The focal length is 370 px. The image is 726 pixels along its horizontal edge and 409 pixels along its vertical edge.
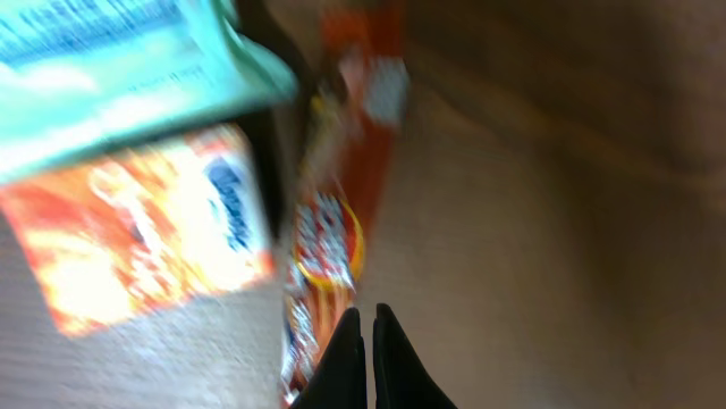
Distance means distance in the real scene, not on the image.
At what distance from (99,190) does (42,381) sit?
9.4 centimetres

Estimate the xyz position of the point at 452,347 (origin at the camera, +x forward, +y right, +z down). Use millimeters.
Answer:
(188, 47, 74)

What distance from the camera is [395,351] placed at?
0.071 m

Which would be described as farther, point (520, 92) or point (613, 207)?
point (613, 207)

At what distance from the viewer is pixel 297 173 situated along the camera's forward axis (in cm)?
15.4

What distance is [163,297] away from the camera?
0.123m

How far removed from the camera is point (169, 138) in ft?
0.387

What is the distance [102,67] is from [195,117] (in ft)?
0.089

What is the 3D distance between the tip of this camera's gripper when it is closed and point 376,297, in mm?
80

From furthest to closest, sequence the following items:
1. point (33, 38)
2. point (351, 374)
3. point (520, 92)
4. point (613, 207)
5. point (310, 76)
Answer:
point (613, 207) → point (520, 92) → point (310, 76) → point (33, 38) → point (351, 374)

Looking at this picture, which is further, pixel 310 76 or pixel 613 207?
pixel 613 207

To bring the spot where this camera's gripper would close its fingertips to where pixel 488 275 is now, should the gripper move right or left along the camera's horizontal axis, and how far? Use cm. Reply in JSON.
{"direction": "right", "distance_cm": 6.5}

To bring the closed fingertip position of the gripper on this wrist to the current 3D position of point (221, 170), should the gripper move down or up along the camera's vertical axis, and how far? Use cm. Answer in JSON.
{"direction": "up", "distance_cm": 4.5}

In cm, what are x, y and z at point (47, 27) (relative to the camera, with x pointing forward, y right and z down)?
(9.9, -8.5, -4.8)

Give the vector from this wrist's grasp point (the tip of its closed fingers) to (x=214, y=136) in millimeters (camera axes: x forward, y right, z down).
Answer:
(21, -45, -56)

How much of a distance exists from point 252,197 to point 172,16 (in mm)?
57

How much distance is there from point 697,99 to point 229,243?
0.812 ft

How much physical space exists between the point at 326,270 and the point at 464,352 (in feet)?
0.343

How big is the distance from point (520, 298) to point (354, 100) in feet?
0.442

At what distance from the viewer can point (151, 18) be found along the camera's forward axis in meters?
0.100

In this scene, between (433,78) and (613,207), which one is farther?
(613,207)

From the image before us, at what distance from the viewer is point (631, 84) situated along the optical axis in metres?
0.186

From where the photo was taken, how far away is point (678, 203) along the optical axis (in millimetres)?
207

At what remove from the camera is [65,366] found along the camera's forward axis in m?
0.147

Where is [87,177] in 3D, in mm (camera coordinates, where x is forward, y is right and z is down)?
(112, -84, -8)

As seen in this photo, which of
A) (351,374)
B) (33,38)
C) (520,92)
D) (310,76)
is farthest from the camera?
(520,92)

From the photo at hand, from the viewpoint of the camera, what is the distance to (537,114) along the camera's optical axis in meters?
0.176
